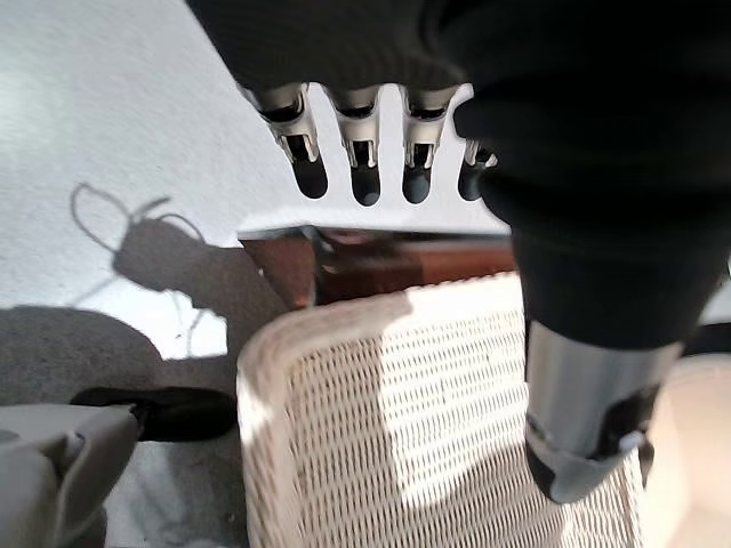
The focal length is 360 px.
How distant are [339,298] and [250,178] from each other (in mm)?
400

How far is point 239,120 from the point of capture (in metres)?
0.569

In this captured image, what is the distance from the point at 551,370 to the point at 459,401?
0.274m

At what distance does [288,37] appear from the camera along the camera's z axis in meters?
0.066

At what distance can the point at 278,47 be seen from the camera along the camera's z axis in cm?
6.8

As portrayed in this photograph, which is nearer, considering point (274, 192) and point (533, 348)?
point (533, 348)

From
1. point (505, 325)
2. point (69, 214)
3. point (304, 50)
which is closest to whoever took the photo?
point (304, 50)

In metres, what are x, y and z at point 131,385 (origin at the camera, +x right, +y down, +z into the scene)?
(-0.341, 0.128, 0.508)

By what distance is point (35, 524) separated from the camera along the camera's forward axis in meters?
0.230

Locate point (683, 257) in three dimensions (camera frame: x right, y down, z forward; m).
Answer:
(0.042, -0.005, 0.048)

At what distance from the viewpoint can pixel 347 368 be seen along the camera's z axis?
280mm

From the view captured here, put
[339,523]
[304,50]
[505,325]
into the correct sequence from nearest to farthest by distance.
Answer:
[304,50]
[339,523]
[505,325]

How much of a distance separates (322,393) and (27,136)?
535 millimetres

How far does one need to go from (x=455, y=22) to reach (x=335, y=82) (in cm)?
3.2

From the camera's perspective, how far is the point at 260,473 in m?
0.205

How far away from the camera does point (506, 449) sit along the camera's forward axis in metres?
0.342

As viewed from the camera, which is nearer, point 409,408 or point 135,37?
point 409,408

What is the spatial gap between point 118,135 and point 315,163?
0.504 metres

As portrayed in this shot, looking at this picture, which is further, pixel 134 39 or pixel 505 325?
pixel 134 39

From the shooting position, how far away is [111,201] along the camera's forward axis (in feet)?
1.642

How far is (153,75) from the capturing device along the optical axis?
0.519 m

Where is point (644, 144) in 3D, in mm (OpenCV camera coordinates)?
(33, -18, 43)

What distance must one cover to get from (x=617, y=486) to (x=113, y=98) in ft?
2.530
